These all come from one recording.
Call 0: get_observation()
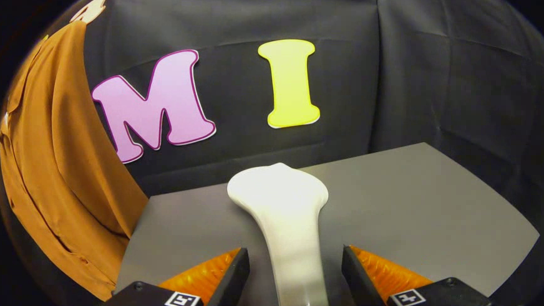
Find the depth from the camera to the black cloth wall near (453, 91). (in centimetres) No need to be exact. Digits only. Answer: 47
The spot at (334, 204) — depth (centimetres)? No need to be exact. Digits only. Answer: 23
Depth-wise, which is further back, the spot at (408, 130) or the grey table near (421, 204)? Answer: spot at (408, 130)
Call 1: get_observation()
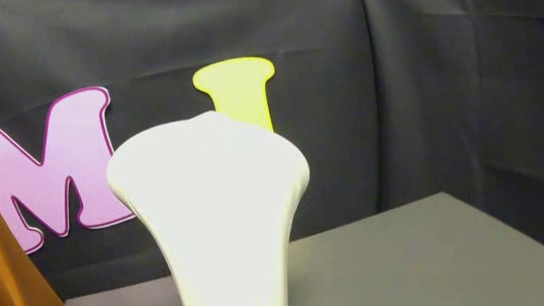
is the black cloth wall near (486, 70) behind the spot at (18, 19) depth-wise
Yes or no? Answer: Yes.
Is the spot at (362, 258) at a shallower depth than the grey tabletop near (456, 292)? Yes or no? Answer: No.
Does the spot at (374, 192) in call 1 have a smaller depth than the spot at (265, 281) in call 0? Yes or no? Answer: No.
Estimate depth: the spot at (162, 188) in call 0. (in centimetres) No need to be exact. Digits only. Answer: 66
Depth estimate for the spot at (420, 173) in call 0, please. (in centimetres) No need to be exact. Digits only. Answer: 24
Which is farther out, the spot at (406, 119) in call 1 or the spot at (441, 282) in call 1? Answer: spot at (406, 119) in call 1
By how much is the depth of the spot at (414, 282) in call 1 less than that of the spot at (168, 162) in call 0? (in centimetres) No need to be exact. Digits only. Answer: 37
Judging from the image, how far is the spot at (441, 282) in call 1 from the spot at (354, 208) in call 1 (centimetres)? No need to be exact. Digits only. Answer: 66
